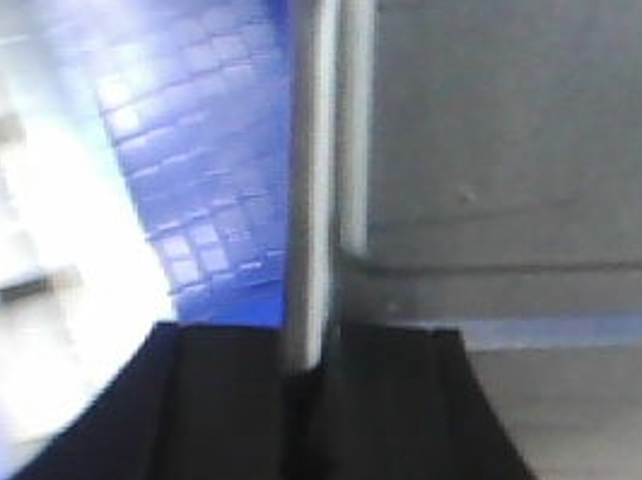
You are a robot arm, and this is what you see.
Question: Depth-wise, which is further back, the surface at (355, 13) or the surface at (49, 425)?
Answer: The surface at (49, 425) lies farther out.

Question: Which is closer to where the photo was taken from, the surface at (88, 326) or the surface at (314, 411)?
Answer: the surface at (314, 411)

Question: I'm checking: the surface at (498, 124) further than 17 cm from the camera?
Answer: Nope

